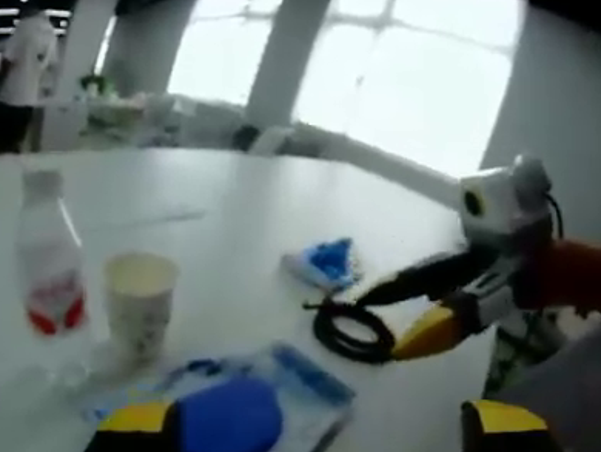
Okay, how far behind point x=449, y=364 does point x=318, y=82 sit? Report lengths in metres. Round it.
roughly 2.5 m

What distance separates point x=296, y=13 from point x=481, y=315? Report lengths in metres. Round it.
roughly 3.5 m

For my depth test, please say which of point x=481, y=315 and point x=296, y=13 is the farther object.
point x=296, y=13

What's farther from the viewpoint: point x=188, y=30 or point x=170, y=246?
point x=188, y=30

